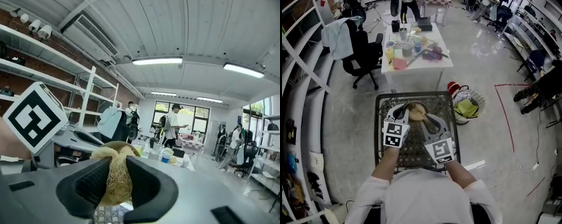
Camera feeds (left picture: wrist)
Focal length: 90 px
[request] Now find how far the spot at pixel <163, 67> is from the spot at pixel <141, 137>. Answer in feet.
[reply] Just about 12.6 ft.
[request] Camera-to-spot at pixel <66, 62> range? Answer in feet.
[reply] Looks like 3.8 ft.
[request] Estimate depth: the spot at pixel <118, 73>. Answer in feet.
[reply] I'd estimate 9.7 ft.
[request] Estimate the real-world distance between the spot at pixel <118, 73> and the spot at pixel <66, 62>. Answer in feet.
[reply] It's about 6.3 ft.
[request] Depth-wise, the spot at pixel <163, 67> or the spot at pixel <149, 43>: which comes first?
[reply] The spot at pixel <149, 43> is in front.
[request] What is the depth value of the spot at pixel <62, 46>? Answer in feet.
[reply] 4.2 ft.
